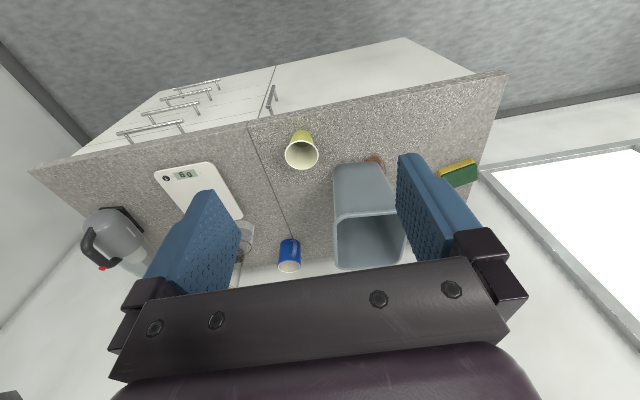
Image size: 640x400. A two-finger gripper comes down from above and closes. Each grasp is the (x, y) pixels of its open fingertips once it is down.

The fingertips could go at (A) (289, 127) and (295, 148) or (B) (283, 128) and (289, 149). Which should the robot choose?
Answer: A

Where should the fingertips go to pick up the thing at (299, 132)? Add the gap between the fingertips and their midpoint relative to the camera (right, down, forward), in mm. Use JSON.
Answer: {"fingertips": [[299, 126], [303, 146]], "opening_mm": 49, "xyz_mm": [-42, -143, 530]}

